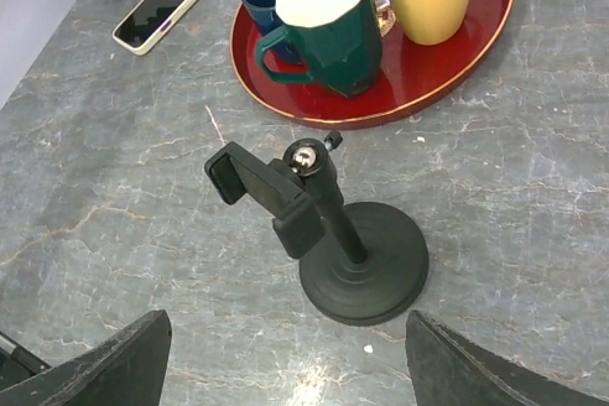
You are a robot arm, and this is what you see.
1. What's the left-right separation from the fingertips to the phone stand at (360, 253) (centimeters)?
right 5.7
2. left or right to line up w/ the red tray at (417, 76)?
right
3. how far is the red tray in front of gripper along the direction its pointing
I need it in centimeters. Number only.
36.1
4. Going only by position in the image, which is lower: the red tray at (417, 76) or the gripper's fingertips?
the gripper's fingertips
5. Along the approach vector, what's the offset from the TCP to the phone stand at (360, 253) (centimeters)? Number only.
17.4
